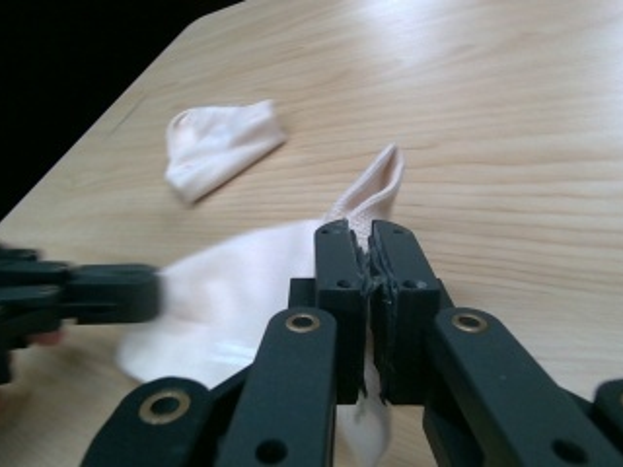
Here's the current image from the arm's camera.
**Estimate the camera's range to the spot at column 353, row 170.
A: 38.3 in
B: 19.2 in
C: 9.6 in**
C

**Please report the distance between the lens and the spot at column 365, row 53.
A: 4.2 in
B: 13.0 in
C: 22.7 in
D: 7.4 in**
B

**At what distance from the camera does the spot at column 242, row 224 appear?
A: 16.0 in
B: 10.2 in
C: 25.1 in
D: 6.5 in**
B

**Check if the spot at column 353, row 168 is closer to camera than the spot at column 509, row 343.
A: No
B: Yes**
A

